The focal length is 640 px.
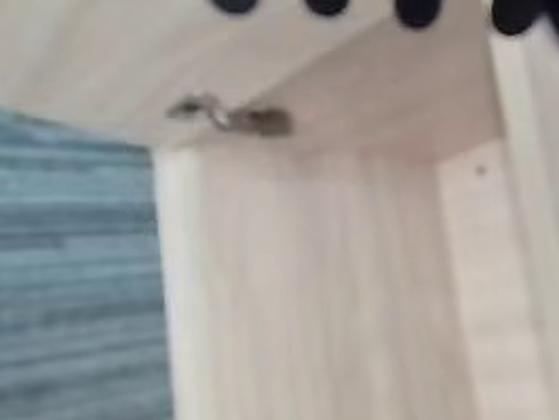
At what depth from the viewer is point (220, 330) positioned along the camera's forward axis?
0.62 meters

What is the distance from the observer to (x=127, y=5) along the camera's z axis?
39.4cm

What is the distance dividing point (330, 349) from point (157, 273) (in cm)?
18.8

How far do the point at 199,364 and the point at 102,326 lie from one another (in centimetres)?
9.7

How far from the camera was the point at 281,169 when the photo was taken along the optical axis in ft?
2.24

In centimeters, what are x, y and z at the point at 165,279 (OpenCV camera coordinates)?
(-10.8, 6.6, 67.1)

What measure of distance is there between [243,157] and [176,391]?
9.18 inches

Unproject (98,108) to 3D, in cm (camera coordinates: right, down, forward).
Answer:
(-14.6, -8.6, 56.5)

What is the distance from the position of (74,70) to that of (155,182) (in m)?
0.21

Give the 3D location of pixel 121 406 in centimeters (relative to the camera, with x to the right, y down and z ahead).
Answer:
(-13.8, 17.6, 63.6)

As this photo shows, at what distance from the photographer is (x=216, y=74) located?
0.48 metres

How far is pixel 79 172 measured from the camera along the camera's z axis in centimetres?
66.1

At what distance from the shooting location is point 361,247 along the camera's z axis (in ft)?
2.34

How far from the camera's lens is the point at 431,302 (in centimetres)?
74.7

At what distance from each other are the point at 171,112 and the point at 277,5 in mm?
205

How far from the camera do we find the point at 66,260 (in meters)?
0.64

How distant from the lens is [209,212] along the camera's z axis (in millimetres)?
639
